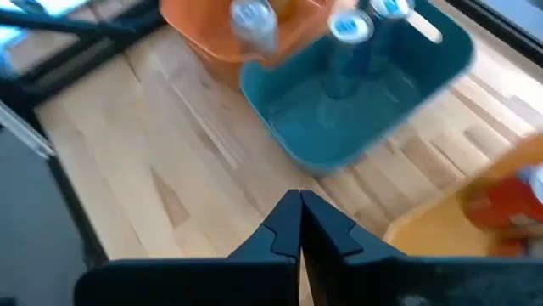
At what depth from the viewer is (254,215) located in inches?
16.29

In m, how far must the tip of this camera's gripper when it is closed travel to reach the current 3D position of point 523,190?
0.30

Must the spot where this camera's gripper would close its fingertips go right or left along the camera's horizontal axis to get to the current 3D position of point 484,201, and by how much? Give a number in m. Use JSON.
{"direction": "right", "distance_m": 0.243}

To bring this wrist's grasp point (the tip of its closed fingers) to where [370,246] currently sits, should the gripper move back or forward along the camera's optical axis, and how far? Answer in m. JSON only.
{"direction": "back", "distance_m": 0.047}

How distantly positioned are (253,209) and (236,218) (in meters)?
0.03

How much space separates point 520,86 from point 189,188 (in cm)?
55.7

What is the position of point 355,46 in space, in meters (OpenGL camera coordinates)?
(0.099, 0.134, -0.342)

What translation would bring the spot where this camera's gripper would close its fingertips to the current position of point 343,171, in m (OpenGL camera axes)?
(0.092, -0.008, -0.313)

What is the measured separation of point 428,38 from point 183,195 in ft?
1.40

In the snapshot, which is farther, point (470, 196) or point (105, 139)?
point (105, 139)

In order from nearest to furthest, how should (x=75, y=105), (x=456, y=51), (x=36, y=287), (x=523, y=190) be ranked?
(x=523, y=190)
(x=456, y=51)
(x=36, y=287)
(x=75, y=105)

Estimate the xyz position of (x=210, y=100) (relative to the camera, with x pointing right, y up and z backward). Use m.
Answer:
(-0.116, 0.094, -0.485)

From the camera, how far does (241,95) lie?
0.48m

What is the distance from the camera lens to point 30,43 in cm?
55.9

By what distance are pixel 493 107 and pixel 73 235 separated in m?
0.70

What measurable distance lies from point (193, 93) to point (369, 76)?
1.007 ft

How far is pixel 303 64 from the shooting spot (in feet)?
1.45

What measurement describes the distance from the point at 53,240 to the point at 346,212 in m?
0.46

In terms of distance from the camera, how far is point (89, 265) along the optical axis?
41.2 cm

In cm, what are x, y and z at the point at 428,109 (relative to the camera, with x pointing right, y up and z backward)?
(24.7, 7.3, -44.2)

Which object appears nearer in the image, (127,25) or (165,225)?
(165,225)

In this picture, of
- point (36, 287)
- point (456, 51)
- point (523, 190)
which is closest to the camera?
point (523, 190)

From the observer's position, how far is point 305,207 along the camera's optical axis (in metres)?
0.09

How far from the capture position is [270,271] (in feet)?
0.11

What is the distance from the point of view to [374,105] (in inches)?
17.67

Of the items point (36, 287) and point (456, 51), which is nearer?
point (456, 51)

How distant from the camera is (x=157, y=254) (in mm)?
409
